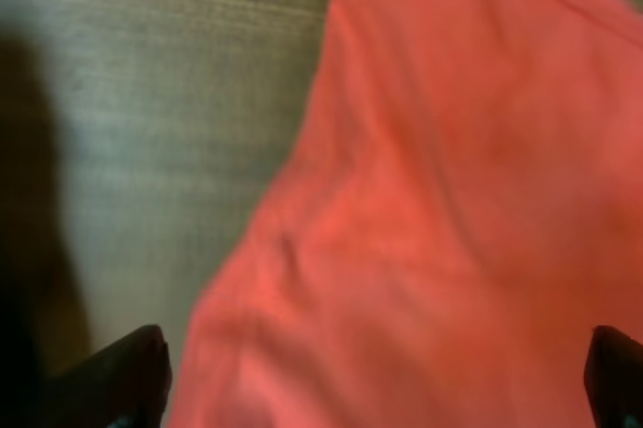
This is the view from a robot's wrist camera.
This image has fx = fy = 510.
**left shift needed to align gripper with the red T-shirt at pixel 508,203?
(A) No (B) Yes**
(A)

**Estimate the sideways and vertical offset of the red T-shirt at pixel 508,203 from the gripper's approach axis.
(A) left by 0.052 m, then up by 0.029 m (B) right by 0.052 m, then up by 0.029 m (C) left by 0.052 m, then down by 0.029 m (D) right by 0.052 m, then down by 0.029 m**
(D)

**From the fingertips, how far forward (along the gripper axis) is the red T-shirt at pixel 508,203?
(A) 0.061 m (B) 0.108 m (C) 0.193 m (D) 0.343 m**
(B)

